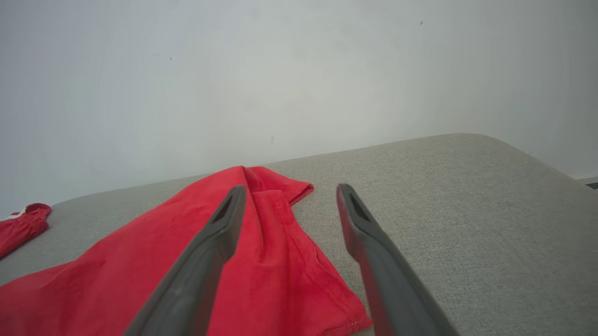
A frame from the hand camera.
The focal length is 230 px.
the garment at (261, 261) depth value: 20 centimeters.
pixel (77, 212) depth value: 42 centimeters.
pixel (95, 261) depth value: 23 centimeters.
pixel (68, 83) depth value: 55 centimeters.
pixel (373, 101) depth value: 54 centimeters.
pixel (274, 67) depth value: 52 centimeters.
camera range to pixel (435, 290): 18 centimeters.
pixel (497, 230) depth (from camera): 22 centimeters.
